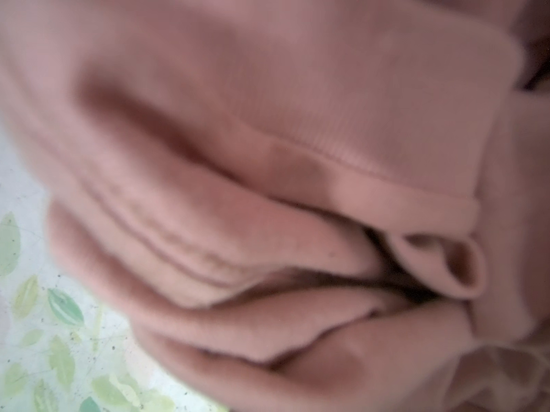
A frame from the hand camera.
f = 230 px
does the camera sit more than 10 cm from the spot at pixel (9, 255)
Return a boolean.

True

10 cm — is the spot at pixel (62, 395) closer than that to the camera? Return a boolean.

False

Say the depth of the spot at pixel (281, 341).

Roughly 7.5 cm.

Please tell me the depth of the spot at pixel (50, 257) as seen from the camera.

Roughly 17.3 cm.

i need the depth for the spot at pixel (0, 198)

Roughly 17.9 cm.

